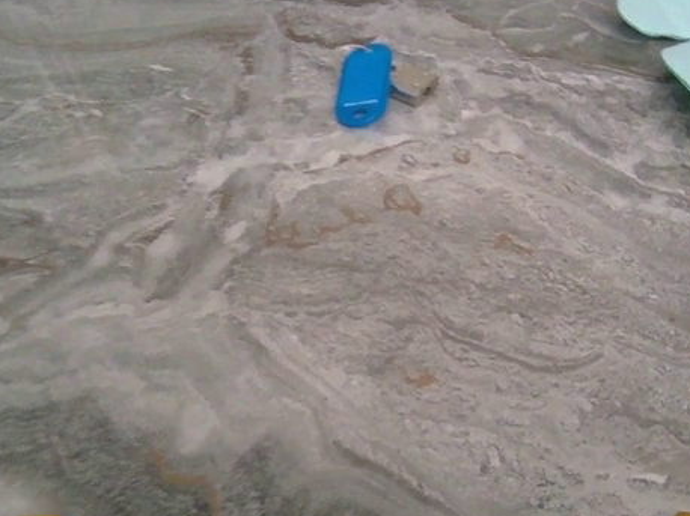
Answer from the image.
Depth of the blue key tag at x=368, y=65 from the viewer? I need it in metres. Approximately 0.250 m.
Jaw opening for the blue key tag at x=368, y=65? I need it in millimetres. roughly 22 mm
